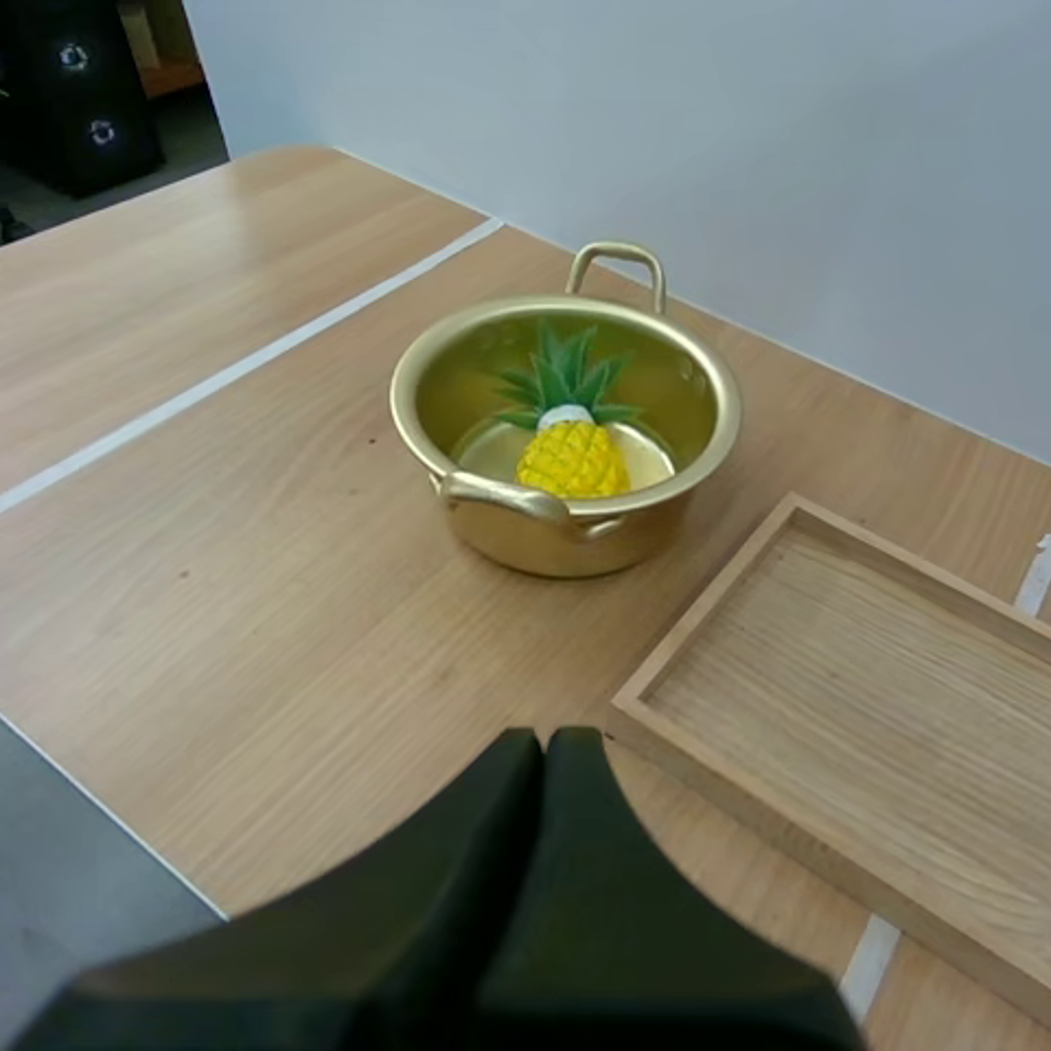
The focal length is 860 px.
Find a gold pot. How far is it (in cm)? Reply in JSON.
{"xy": [447, 399], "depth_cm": 44.1}
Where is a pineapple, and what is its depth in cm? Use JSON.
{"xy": [574, 458], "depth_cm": 39.1}
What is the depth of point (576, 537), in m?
0.371
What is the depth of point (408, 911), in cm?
6.5
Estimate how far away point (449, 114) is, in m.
0.619
